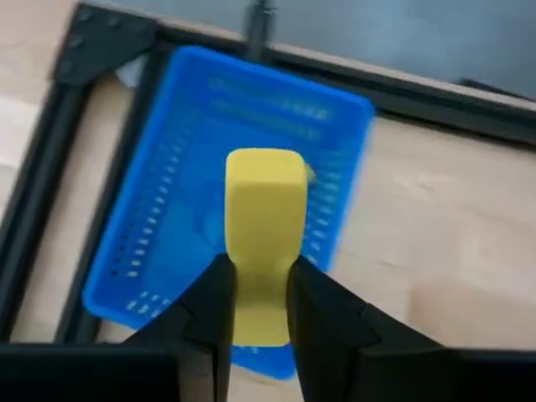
The yellow eraser printed TICONDEROGA is approximately 0.7in in width.
Between the yellow eraser printed TICONDEROGA and the blue tray, the one closer to the camera is the yellow eraser printed TICONDEROGA.
